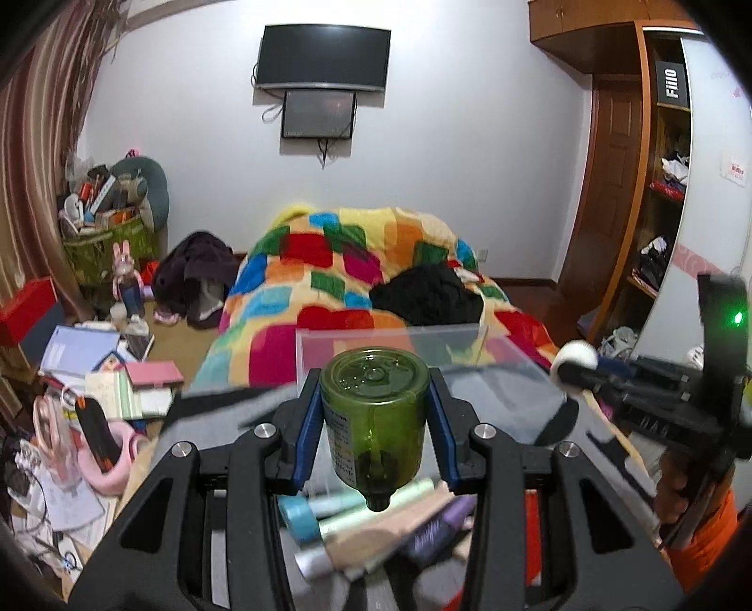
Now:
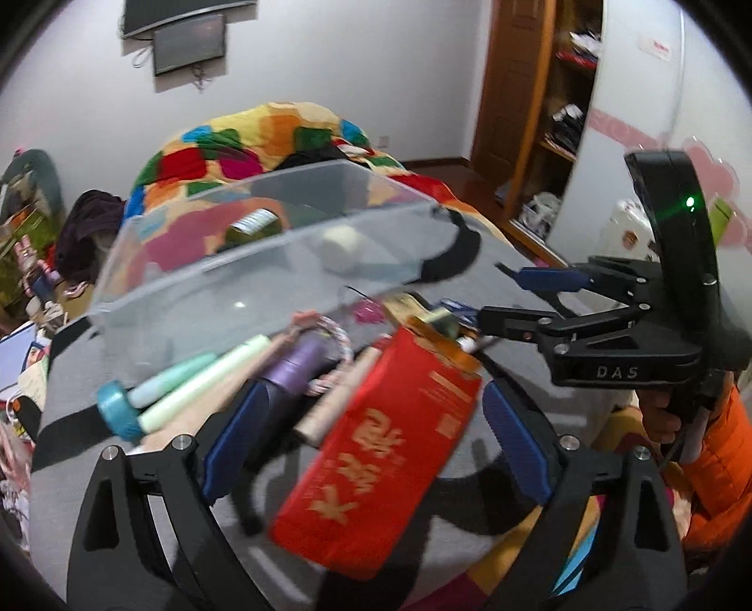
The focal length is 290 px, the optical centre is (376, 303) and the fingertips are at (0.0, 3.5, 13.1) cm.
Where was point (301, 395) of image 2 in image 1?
[459, 530]
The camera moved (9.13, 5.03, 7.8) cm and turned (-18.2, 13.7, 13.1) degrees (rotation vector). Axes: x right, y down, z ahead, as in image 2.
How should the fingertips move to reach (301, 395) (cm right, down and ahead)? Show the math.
Match in image 1: (459, 530)
Lens distortion: too large to triangulate
Depth by eye: about 15.2 cm
Right of the camera: about -4.2 cm
Down from the camera: about 5.1 cm
Offset = (right, down, depth) - fingertips = (-4.2, 5.1, 15.2) - (0.0, 3.5, 13.1) = (-4.2, 1.6, 2.1) cm
Would the fingertips close on that exact spot? no
